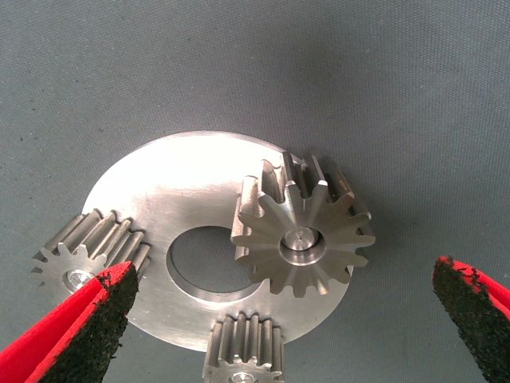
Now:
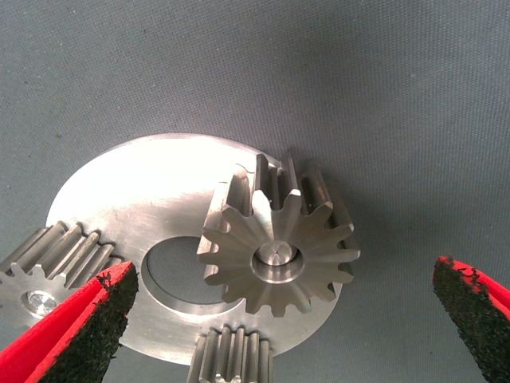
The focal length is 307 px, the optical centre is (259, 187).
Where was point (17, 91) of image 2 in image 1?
[68, 88]
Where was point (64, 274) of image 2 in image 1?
[105, 254]
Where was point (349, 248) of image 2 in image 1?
[366, 234]
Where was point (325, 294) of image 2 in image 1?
[342, 276]
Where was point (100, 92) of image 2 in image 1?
[143, 91]
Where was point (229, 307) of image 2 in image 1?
[246, 294]
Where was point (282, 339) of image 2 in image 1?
[292, 327]
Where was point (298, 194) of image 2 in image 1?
[325, 184]
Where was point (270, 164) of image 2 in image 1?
[294, 161]
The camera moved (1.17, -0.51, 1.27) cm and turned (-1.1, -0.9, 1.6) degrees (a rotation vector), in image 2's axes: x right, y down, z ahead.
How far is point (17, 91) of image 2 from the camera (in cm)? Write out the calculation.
In image 1: (68, 88)
Lens distortion: small
Corrected for the turn = (68, 88) rotated by (1.1, 0.9, -1.6) degrees = (71, 88)
Parallax in x = 71 - 17 = 54 px
Pixels from centre = 71 - 259 = -188 px
Depth = (focal length * move right - pixels from centre * move ahead) / parallax = (307 * 1.17 - (-188) * 1.27) / 54 = (359.19 - (-238.76)) / 54 = 597.95 / 54 = 11.1 cm
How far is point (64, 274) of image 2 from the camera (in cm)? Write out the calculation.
In image 1: (105, 254)
Lens distortion: small
Corrected for the turn = (105, 254) rotated by (1.1, 0.9, -1.6) degrees = (113, 252)
Parallax in x = 113 - 64 = 49 px
Pixels from centre = 113 - 259 = -146 px
Depth = (focal length * move right - pixels from centre * move ahead) / parallax = (307 * 1.17 - (-146) * 1.27) / 49 = (359.19 - (-185.42)) / 49 = 544.61 / 49 = 11.1 cm
